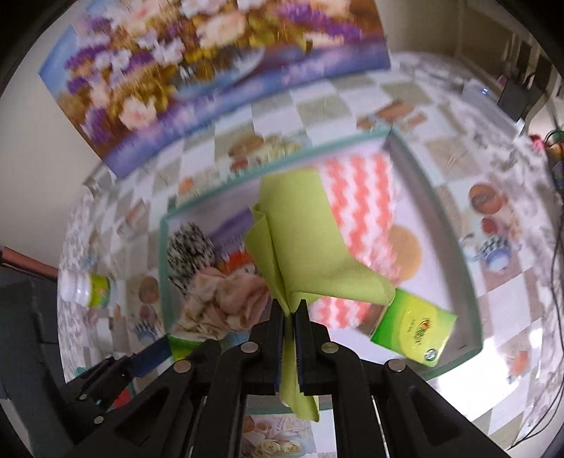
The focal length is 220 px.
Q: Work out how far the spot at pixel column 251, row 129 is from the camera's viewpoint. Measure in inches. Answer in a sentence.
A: The distance between the lens and the spot at pixel column 251, row 129 is 10.8 in.
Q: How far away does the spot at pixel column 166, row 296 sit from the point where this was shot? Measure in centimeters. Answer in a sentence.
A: From the viewpoint of this photo, the spot at pixel column 166, row 296 is 21.7 cm away.
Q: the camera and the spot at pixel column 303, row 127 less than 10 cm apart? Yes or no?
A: no
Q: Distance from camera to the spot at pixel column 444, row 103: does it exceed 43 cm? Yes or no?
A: no
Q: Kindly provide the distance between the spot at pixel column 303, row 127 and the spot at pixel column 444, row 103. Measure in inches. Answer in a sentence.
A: The segment joining the spot at pixel column 303, row 127 and the spot at pixel column 444, row 103 has a length of 8.8 in.
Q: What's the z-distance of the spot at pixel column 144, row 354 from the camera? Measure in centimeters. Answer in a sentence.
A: Along the camera's viewing axis, the spot at pixel column 144, row 354 is 13.3 cm out.
